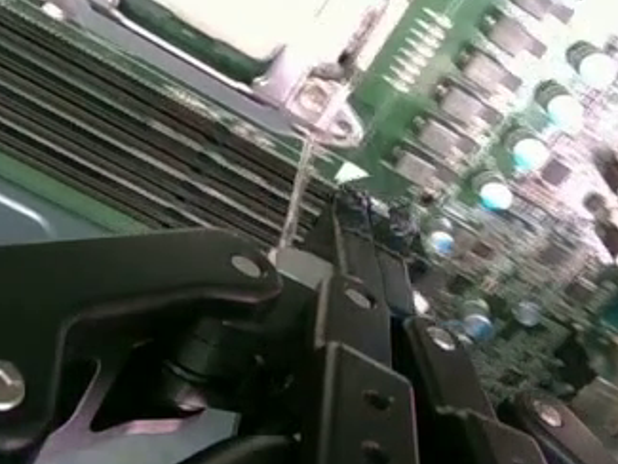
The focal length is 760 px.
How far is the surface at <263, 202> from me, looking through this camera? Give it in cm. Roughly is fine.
Around 22 cm
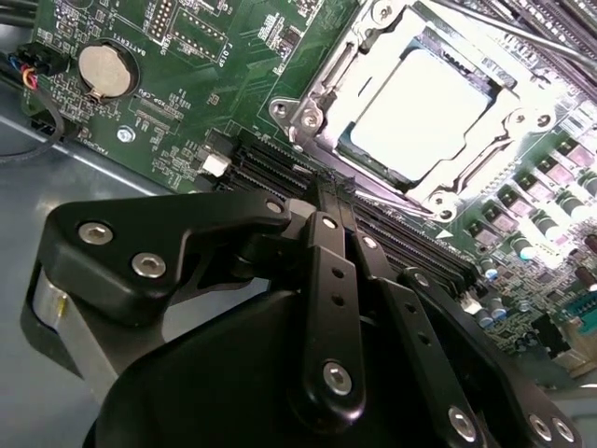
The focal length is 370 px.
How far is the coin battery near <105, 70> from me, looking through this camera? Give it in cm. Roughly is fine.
Around 14 cm
